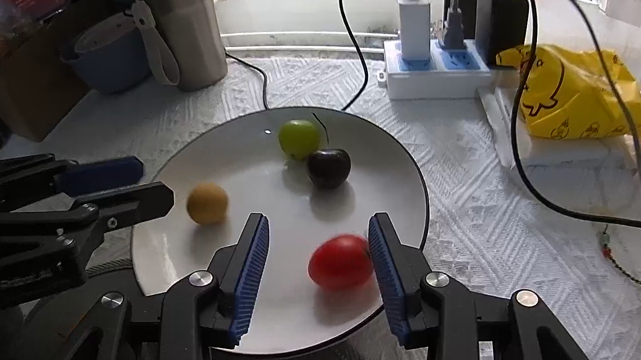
If the robot exchanged the positions of the power strip and the dark cherry at (329, 167), would the power strip appear on the right or left of the dark cherry at (329, 167)?
Left.
Imagine arms parked at each side of the frame. Which arm, left or right, would need to stretch more to reach the brown kiwi?
Right.
If a hook dragged the brown kiwi horizontally until it lined up with the picture's centre, would it move right or left?
Right.
If you covered the right half of this photo with your hand, would most of the power strip still be visible?
No.
A robot must accept the correct claim about distance to the camera. Which does it accept: the red tomato at (340, 261) is nearer or the power strip is nearer?
The red tomato is nearer.
